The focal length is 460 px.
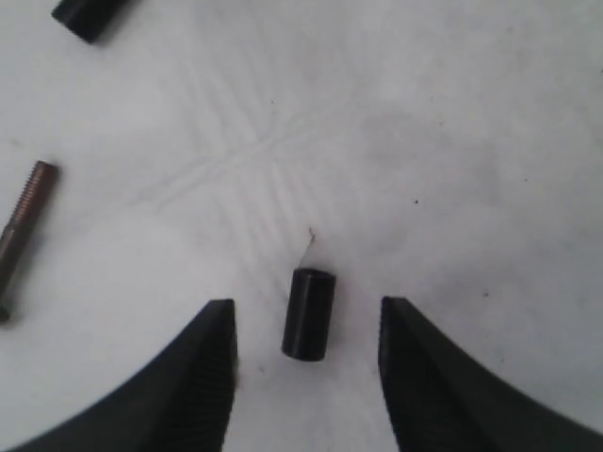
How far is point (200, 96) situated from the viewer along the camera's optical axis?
0.668ft

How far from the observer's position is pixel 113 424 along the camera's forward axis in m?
0.067

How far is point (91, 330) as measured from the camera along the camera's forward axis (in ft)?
0.652

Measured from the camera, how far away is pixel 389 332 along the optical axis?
0.348ft

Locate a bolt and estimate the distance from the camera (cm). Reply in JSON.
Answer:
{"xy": [24, 231], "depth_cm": 19.3}

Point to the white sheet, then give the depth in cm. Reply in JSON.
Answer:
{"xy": [424, 141], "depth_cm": 20.5}

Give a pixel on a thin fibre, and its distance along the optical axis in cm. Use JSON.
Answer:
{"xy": [308, 247], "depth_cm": 20.2}

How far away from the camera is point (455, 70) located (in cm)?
20.7

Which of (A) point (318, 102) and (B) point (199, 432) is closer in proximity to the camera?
(B) point (199, 432)

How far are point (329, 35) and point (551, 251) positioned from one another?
0.135 m

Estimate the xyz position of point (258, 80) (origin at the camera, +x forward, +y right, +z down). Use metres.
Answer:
(0.205, -0.019, -0.055)

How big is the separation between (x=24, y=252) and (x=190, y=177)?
0.250 ft

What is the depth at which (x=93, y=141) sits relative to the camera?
202 mm

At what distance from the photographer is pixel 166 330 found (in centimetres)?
19.9

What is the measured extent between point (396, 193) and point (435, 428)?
0.135 metres

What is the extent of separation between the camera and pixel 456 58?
20.7 centimetres

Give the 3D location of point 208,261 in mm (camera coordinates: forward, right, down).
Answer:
(201, -40, 24)

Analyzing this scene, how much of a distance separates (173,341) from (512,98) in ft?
0.589

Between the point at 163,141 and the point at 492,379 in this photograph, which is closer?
the point at 492,379
